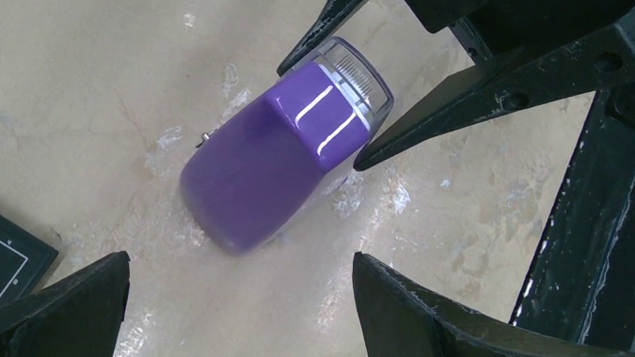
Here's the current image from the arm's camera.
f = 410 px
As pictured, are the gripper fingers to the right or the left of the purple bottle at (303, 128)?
left
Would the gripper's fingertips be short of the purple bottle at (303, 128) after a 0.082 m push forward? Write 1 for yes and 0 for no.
0
